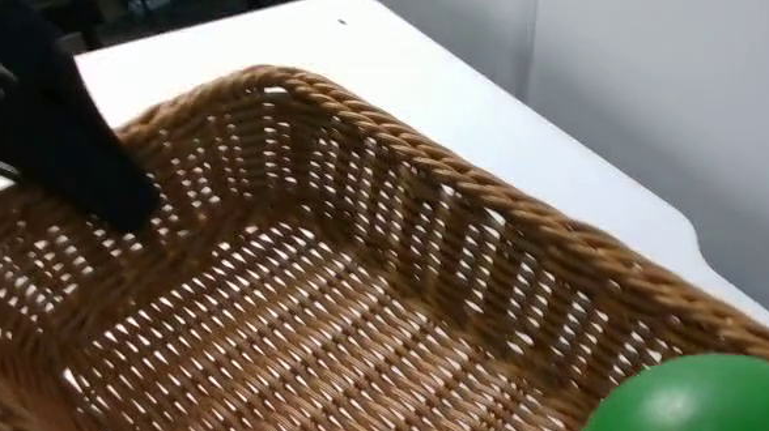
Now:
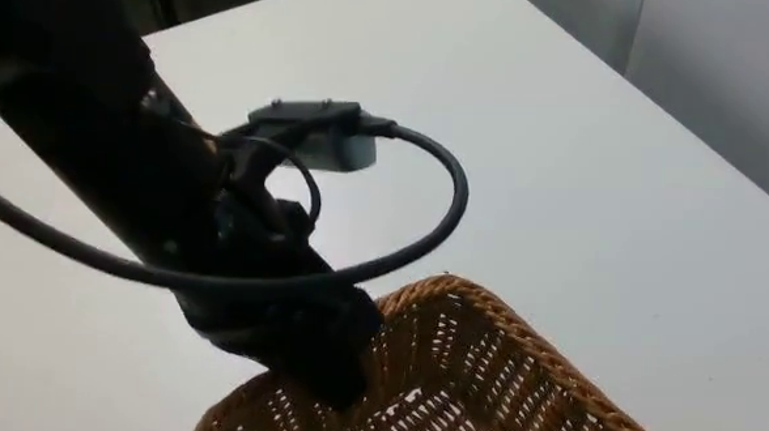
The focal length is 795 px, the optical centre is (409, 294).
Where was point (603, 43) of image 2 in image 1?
[507, 77]
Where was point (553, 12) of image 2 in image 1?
[462, 53]
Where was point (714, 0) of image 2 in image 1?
[599, 14]
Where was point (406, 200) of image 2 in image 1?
hidden
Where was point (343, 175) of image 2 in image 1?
hidden
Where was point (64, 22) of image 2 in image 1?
moved
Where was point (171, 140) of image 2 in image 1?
moved
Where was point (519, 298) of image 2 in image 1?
hidden
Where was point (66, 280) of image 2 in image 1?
out of view
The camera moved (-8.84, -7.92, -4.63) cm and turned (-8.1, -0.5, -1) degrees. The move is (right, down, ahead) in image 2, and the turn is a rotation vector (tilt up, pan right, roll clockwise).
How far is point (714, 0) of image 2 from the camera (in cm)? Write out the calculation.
In image 1: (599, 14)
Lens distortion: small
Corrected for the turn = (599, 14) rotated by (8.1, 0.5, 1) degrees = (625, -117)
Shift in y = -117 − 0 = -117 px
Pixels from centre = -117 − 294 = -411 px
Depth = (focal length × move down − pixels from centre × move ahead) ÷ shift = (795 × (-7.92) − (-411) × (-4.63)) ÷ (-117) = (-6296.4 − 1902.93) ÷ (-117) = -8199.33 ÷ (-117) = 70.1 cm
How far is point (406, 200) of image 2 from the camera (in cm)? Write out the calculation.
In image 1: hidden, so can't triangulate
Depth ≈ 62.4 cm
